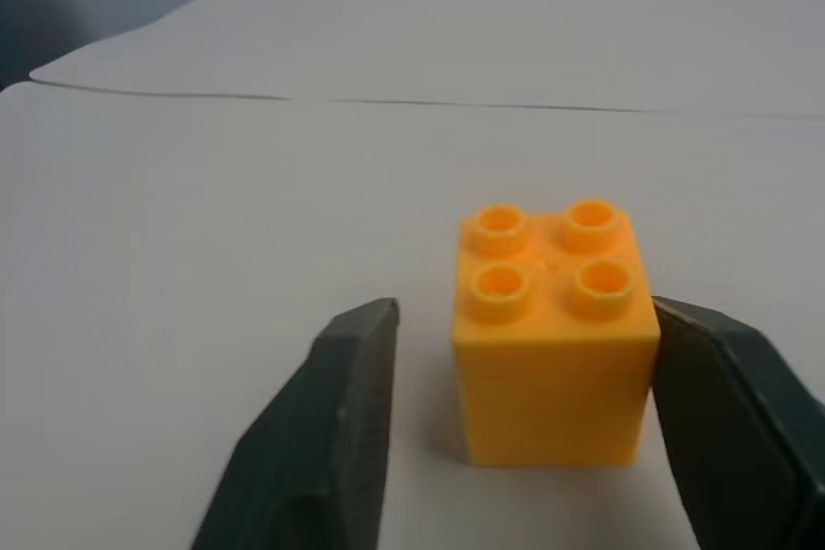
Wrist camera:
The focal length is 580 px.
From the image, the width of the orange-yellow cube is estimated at 30 mm.
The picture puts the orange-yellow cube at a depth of 83 mm.
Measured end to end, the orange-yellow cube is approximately 45 mm.
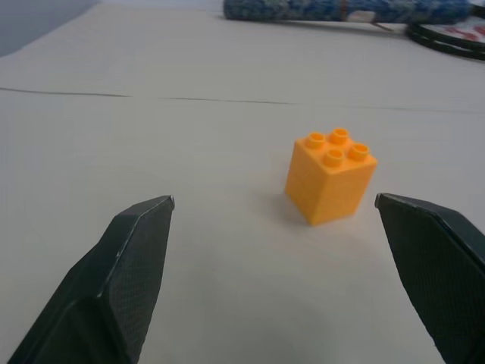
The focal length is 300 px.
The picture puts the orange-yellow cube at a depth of 136 mm.
